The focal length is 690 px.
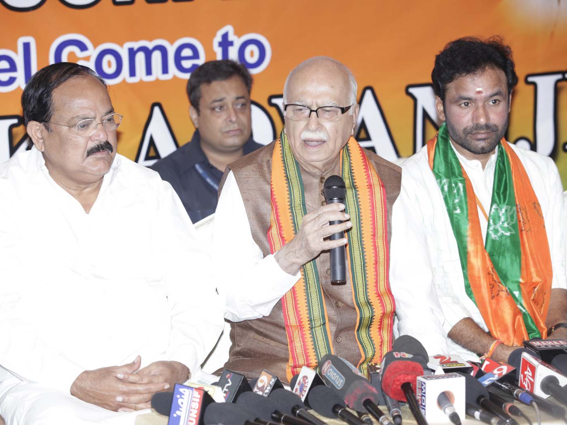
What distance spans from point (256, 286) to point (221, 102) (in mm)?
2257

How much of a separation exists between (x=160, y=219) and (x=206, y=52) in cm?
206

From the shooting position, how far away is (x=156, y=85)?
500 cm

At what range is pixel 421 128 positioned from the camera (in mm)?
5285

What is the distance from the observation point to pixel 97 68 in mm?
4889

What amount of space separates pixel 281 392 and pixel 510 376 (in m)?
0.85

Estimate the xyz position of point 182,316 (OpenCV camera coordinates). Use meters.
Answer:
(-0.47, 0.48, 3.23)

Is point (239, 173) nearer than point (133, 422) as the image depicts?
No

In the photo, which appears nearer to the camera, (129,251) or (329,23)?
(129,251)

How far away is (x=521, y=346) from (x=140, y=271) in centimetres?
196

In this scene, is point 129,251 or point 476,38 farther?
point 476,38

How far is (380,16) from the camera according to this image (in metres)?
5.11

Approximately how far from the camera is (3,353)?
2.84 meters

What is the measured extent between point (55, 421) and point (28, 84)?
1.55m

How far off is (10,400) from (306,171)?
1687mm

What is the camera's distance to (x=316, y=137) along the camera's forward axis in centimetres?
325

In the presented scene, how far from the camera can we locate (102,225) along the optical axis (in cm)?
323

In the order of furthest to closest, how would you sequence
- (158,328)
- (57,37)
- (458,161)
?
(57,37)
(458,161)
(158,328)

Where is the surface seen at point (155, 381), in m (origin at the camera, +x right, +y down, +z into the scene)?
(-0.52, 0.70, 2.84)

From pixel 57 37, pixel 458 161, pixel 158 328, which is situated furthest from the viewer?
pixel 57 37

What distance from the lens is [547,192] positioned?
12.9ft

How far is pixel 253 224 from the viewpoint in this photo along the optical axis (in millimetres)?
3339

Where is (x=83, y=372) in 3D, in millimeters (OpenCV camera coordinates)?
(-827, 662, 2855)
